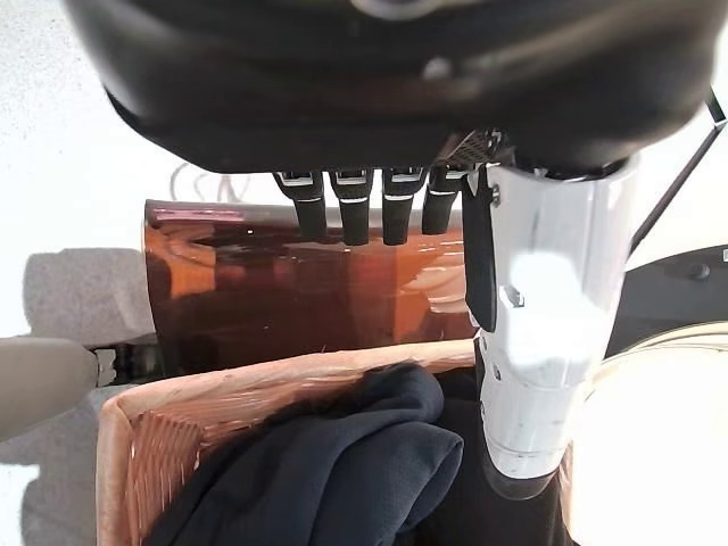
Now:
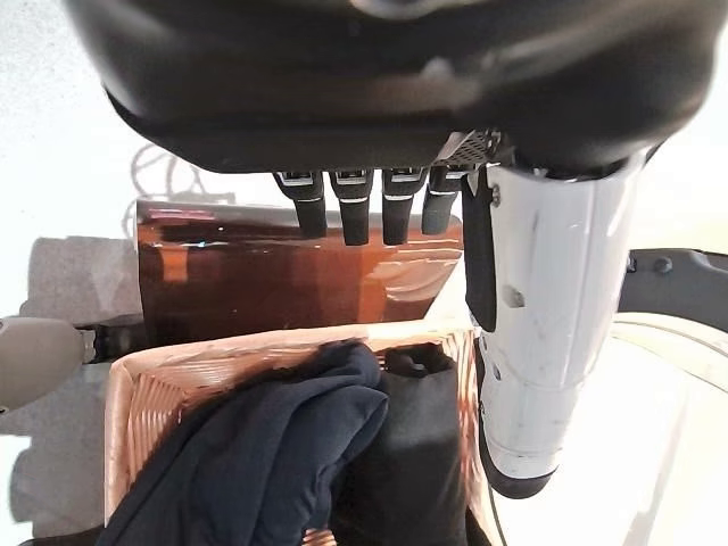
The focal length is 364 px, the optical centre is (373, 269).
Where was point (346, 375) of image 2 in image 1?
[401, 409]
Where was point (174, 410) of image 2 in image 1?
[190, 451]
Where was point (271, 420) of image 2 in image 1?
[308, 471]
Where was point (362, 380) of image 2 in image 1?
[422, 414]
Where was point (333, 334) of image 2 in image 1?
[383, 357]
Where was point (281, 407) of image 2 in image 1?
[321, 454]
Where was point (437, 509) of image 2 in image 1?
out of view
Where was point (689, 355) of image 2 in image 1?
out of view
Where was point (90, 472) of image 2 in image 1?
hidden
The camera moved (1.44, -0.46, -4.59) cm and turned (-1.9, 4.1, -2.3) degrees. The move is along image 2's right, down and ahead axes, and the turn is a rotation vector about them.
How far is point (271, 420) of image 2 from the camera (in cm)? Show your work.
In image 1: (308, 471)
Lens distortion: small
Without the rotation = (308, 471) rotated by (1.9, -4.1, 2.3) degrees = (274, 455)
Parallax in y = 455 - 420 = 35 px
Pixels from centre = 455 - 269 = 186 px
Depth = (focal length * move down - pixels from centre * move ahead) / parallax = (364 * (-0.46) - 186 * (-4.59)) / 35 = (-167.44 - (-853.74)) / 35 = 686.3 / 35 = 19.6 cm
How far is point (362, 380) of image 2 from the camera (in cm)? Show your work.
In image 1: (422, 414)
Lens distortion: small
Without the rotation = (422, 414) rotated by (1.9, -4.1, 2.3) degrees = (390, 401)
Parallax in x = 390 - 362 = 28 px
Pixels from centre = 390 - 373 = 17 px
Depth = (focal length * move right - pixels from centre * move ahead) / parallax = (364 * 1.44 - 17 * (-4.59)) / 28 = (524.16 - (-78.03)) / 28 = 602.19 / 28 = 21.5 cm
